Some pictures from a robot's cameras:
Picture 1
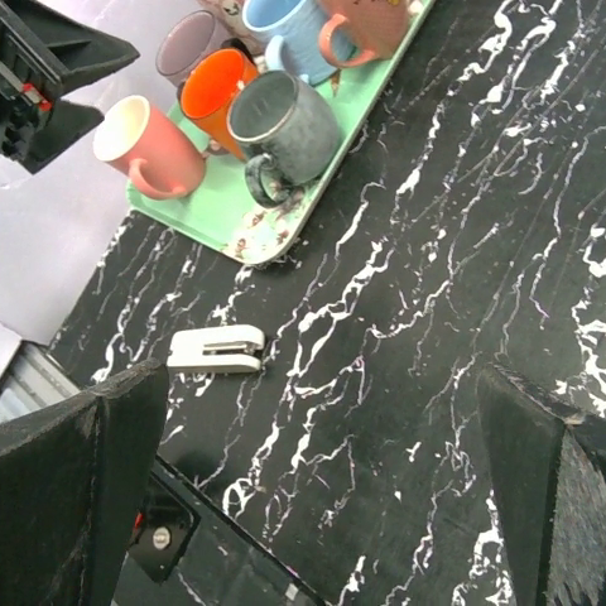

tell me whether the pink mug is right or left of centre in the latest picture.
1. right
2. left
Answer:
2.
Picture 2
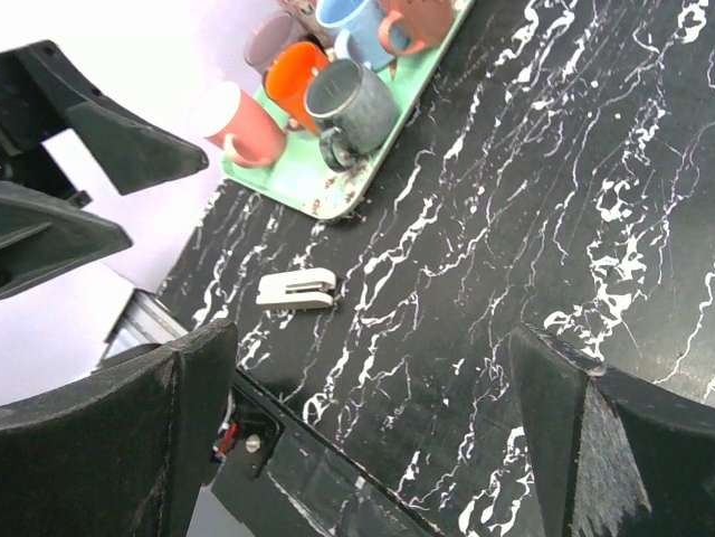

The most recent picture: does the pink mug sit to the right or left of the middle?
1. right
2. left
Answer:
2.
